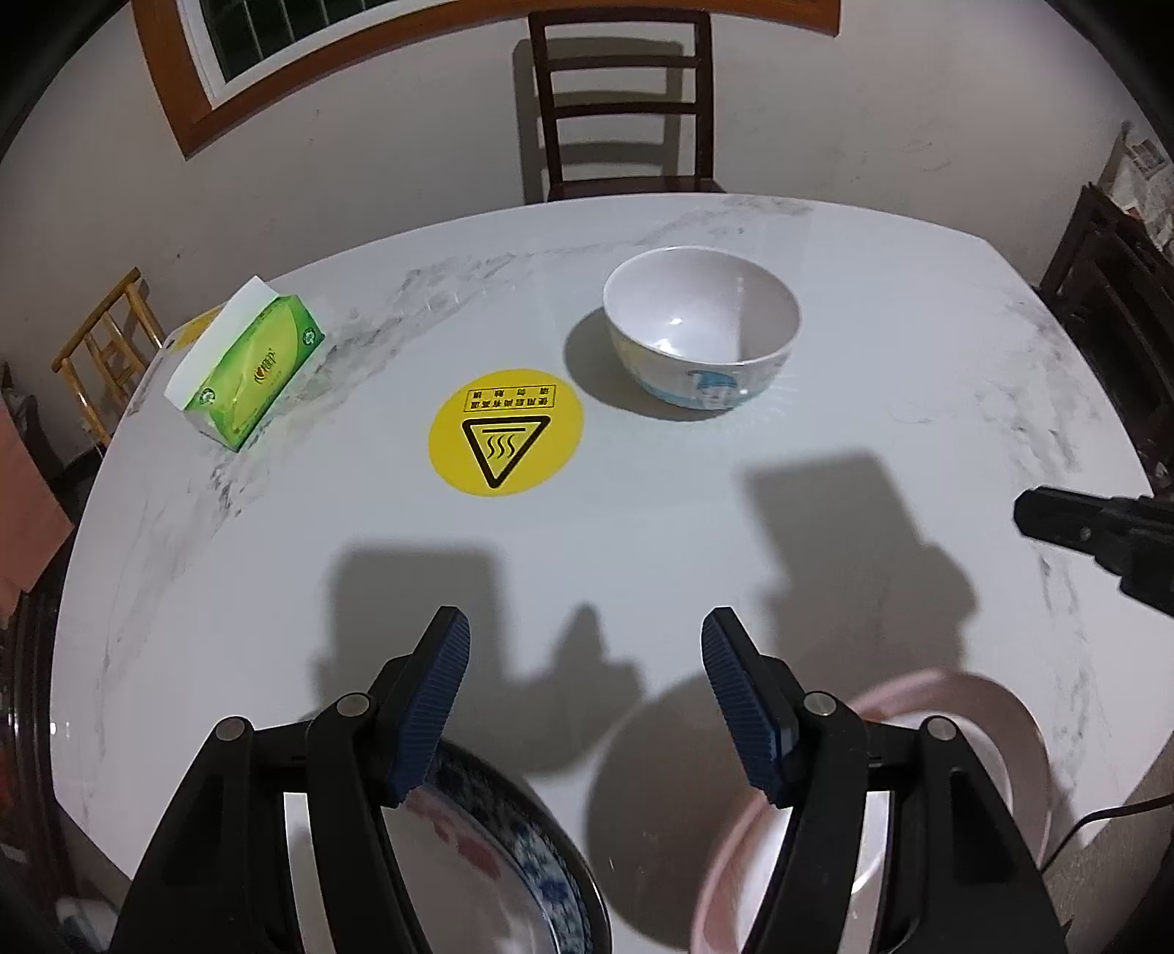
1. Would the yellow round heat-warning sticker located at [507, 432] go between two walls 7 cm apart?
No.
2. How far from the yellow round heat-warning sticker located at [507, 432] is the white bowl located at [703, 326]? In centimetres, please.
15.3
